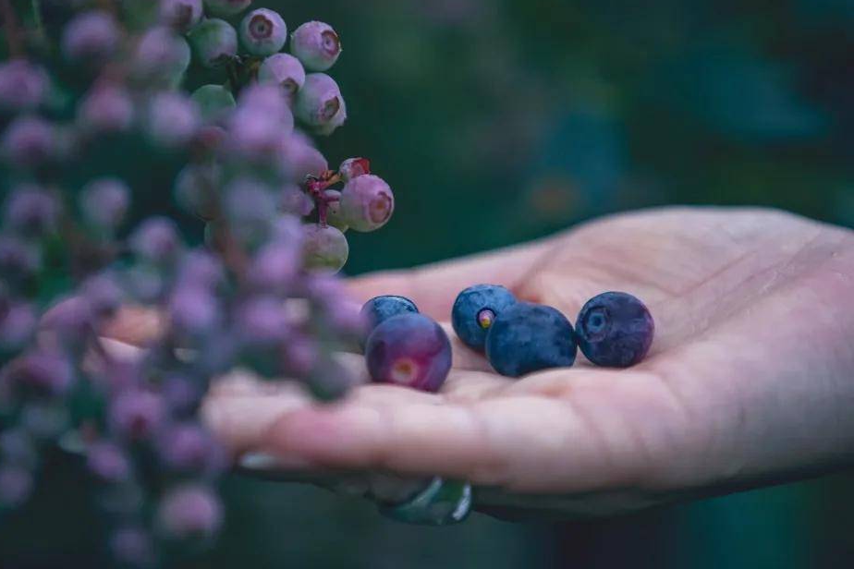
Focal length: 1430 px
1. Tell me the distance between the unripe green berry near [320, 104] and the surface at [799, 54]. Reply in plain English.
Estimated: 17.9 centimetres.
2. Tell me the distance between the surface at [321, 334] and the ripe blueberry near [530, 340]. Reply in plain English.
Estimated: 8.7 centimetres.
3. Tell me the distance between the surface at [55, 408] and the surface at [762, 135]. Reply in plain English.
Estimated: 25.5 centimetres.
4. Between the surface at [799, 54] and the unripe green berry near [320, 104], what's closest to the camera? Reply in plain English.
Pretty sure it's the unripe green berry near [320, 104].
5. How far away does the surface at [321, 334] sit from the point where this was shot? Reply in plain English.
It's 19.6 centimetres away.
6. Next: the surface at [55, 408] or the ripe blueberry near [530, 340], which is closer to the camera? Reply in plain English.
Pretty sure it's the surface at [55, 408].
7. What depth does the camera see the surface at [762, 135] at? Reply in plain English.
39.6 centimetres.
